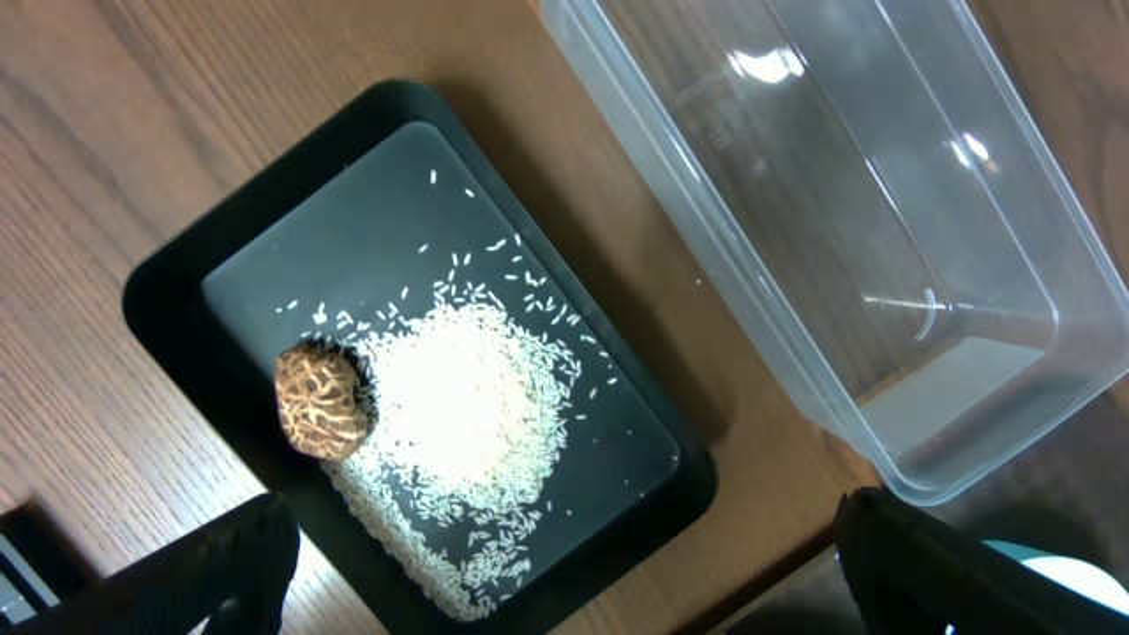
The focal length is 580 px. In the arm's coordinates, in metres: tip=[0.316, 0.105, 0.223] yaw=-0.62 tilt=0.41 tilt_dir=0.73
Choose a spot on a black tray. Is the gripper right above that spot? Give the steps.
Black tray: pixel (249, 261)
Spot straight below the gripper: (528, 355)
Error right in the image ≈ -0.153 m
Error up in the image ≈ 0.052 m
Image right, in the arm's axes = (cos(yaw), sin(yaw)) = (cos(-0.62), sin(-0.62)) = (0.814, -0.581)
Image up, in the arm's axes = (-sin(yaw), cos(yaw)) = (0.581, 0.814)
Move = error right × image right + error up × image up = -0.153 × (0.814, -0.581) + 0.052 × (0.581, 0.814) = (-0.094, 0.131) m
New position = tip + move = (0.316, 0.105) + (-0.094, 0.131) = (0.222, 0.236) m
Distance to move = √((-0.094)² + 0.131²) = 0.161 m
Lined up (within 0.02 m)? 0.161 ≥ 0.02, so no
